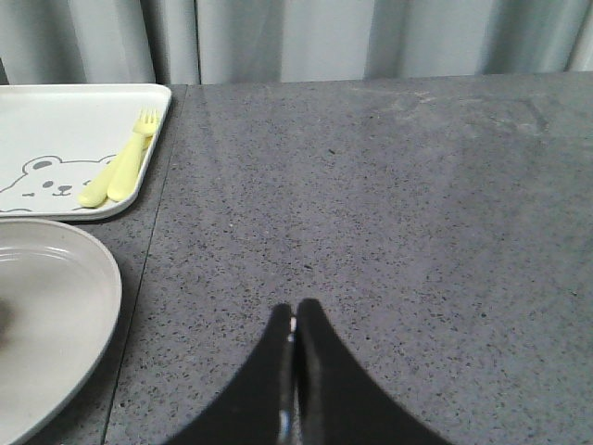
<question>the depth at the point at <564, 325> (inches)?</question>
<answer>12.2 inches</answer>
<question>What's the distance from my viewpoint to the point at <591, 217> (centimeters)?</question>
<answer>40.3 centimeters</answer>
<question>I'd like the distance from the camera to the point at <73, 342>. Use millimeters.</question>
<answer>295 millimeters</answer>
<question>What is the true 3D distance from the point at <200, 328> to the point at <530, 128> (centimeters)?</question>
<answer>44.3 centimeters</answer>
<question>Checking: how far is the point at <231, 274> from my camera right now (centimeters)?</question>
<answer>34.5 centimeters</answer>
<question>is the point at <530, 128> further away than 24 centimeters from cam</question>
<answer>yes</answer>
